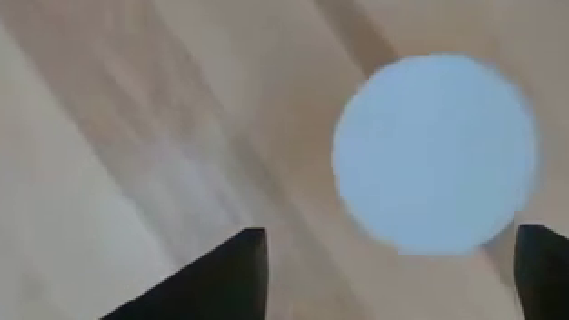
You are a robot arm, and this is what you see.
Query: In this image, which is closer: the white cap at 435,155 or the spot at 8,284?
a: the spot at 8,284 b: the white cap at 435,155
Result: b
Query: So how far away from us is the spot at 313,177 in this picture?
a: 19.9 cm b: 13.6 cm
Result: a
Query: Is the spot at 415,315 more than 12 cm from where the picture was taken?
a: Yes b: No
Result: a
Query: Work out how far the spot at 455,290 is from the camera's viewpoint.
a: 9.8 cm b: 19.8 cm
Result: b
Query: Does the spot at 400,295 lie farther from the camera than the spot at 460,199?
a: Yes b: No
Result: a
